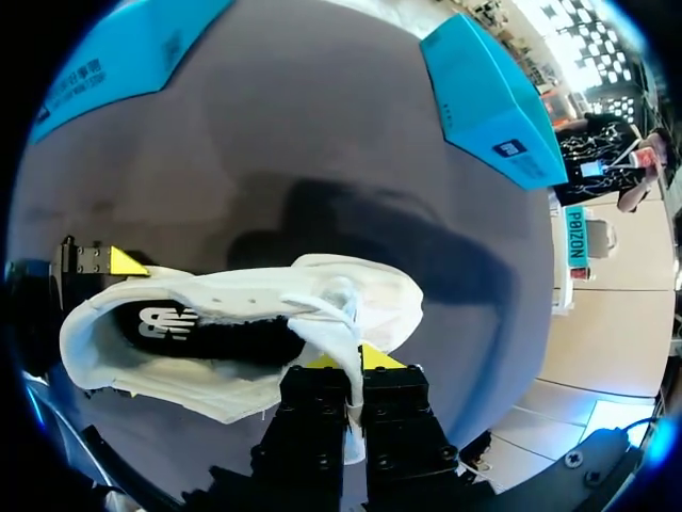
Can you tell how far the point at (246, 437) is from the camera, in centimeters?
16.7 cm.
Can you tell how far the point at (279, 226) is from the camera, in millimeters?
195 mm.
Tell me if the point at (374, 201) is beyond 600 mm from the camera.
No.
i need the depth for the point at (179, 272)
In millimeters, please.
149 mm.
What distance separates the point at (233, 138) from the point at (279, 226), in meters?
0.105 m.
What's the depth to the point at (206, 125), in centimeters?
15.6 cm.
